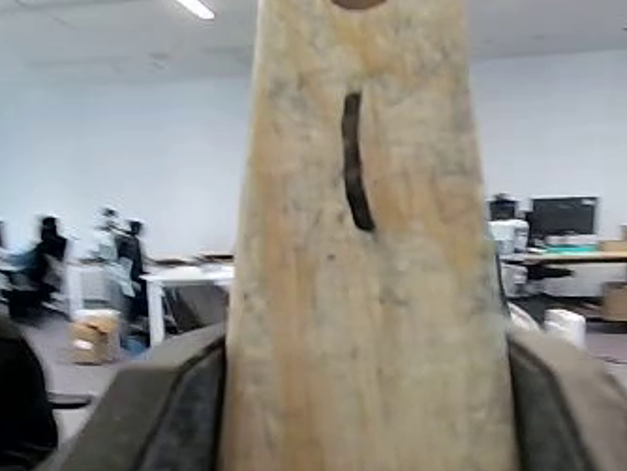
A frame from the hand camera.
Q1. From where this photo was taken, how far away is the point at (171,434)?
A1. 2.6 in

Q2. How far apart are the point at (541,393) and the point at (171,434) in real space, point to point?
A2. 1.8 in

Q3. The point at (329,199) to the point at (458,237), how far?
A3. 0.8 in

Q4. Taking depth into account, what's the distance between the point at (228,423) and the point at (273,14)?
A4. 2.5 in

